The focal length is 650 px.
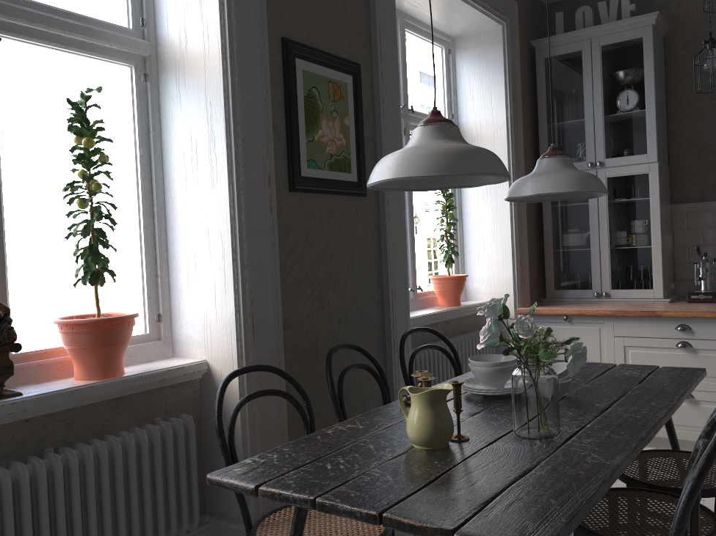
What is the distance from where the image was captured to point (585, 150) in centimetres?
450

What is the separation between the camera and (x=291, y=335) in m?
2.61

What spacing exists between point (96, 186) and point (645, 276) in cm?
352

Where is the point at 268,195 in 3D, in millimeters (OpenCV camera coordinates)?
(-340, -277, 2485)

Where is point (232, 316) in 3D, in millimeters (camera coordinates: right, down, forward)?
(-456, 176, 2382)

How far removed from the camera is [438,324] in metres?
3.99

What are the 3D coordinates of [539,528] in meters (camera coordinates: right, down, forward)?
(0.35, 0.51, 1.26)

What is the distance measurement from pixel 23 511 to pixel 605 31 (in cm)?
429

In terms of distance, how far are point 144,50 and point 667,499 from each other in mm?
2455

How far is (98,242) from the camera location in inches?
89.3

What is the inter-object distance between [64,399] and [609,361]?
10.4 feet

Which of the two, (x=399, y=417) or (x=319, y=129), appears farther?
(x=319, y=129)

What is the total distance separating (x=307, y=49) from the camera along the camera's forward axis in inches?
106

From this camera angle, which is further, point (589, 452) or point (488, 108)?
point (488, 108)

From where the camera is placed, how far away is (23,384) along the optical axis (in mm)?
2135

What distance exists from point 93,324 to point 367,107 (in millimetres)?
1613

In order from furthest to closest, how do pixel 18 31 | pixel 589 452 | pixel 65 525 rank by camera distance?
pixel 18 31 → pixel 65 525 → pixel 589 452

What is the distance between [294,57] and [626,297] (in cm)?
290

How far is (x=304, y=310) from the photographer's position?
268cm

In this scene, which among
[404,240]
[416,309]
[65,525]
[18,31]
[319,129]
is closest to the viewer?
[65,525]

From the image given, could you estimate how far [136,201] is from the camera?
2558 mm

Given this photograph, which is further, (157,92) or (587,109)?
(587,109)

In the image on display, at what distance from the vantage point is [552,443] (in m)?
1.79
